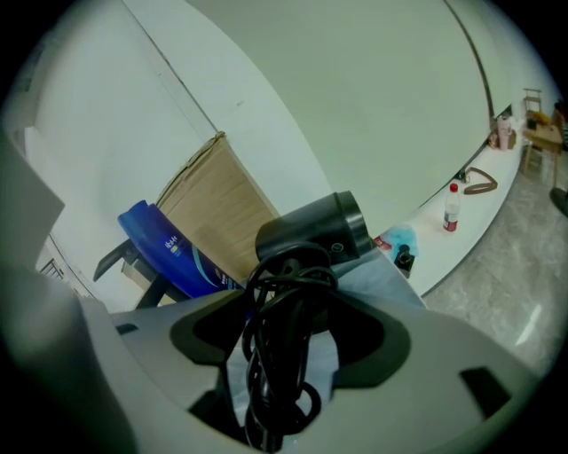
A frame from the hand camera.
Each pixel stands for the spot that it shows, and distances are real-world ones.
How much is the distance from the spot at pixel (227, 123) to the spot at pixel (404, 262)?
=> Just about 59.8 centimetres.
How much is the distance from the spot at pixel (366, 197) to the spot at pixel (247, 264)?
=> Just about 41.2 centimetres.
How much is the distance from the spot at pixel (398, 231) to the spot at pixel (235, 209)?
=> Just about 68.0 centimetres.
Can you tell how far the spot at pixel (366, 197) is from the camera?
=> The depth is 39.8 centimetres.
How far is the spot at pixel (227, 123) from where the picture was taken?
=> Depth: 14.1 centimetres.
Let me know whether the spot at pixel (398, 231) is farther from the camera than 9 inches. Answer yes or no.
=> Yes.
